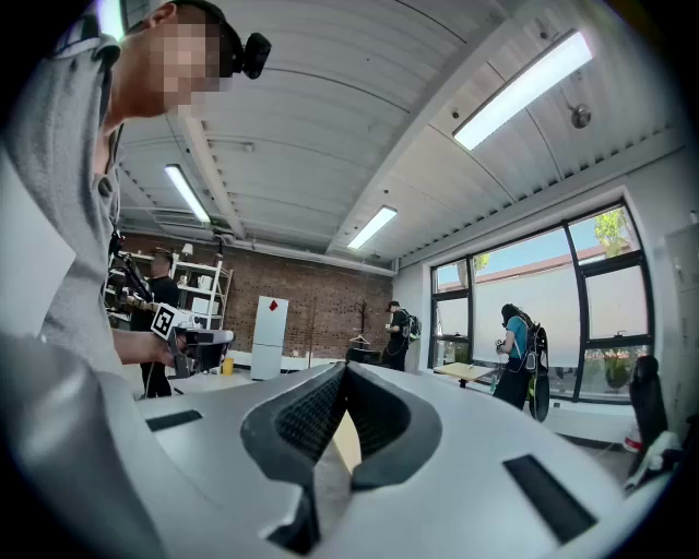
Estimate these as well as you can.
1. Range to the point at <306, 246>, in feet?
approximately 12 feet
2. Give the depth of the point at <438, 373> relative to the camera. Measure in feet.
approximately 8 feet
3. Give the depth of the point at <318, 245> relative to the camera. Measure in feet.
approximately 12 feet
